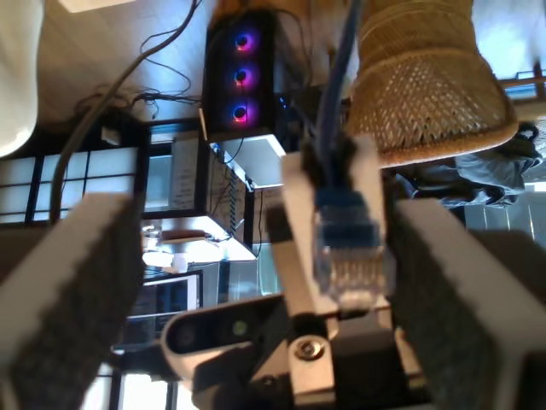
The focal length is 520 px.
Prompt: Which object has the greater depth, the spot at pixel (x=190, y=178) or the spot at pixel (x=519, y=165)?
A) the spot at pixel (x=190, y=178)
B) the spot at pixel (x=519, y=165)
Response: A

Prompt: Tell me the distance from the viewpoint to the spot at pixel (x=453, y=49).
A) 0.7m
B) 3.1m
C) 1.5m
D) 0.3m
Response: C

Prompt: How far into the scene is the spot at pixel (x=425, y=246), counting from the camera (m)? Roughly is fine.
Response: 0.1m

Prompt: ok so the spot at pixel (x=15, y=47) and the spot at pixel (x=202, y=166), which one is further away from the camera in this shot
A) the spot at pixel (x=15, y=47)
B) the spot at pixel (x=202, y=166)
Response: B

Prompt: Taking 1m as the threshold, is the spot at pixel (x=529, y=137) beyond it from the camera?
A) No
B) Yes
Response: B

